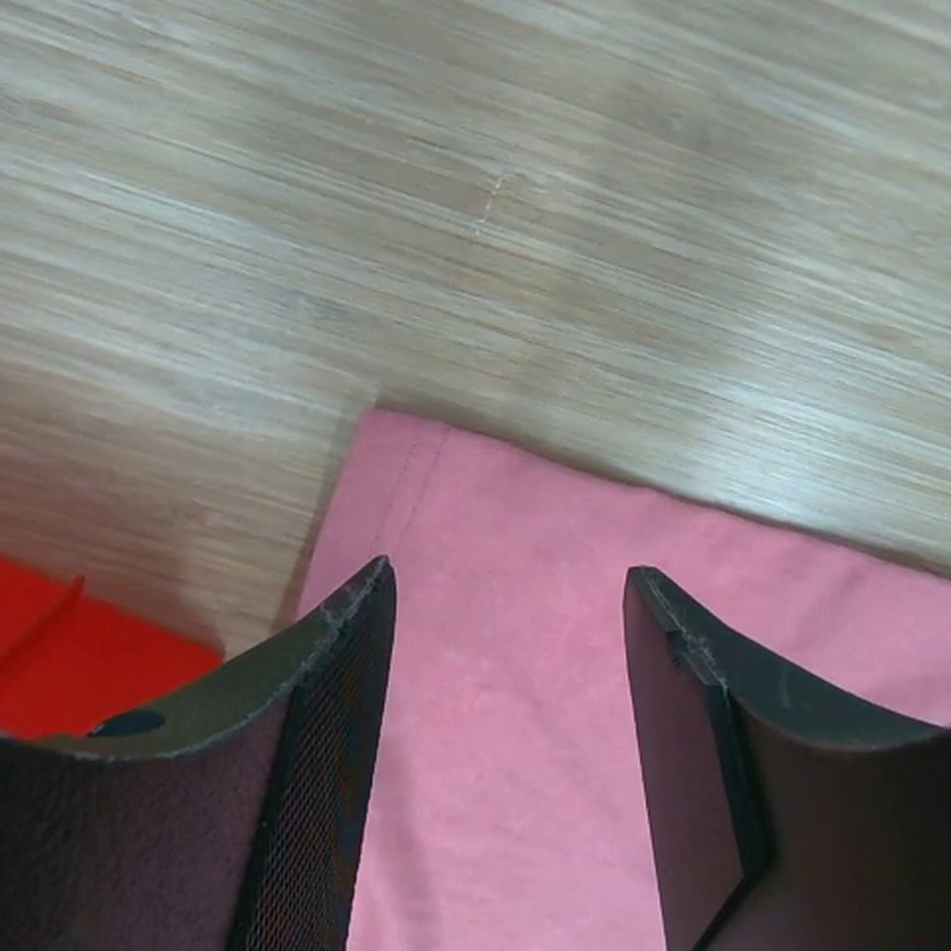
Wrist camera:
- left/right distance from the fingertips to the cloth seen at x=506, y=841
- 0.5cm to the left.
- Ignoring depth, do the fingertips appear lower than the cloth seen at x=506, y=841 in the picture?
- No.
